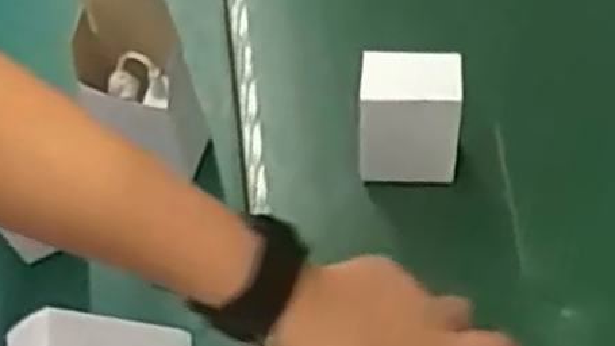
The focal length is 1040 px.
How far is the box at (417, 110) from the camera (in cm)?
70.4
